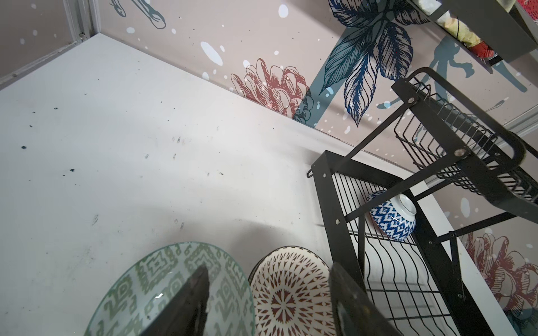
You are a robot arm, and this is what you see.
1. Turning the picture 90 degrees clockwise into portrait, which half would hold the dish rack at column 412, row 282, the top or bottom?
bottom
2. Taking x to grow rightward, would the offset dx = x_object - x_centre for the dish rack at column 412, row 282 be positive or negative?
positive
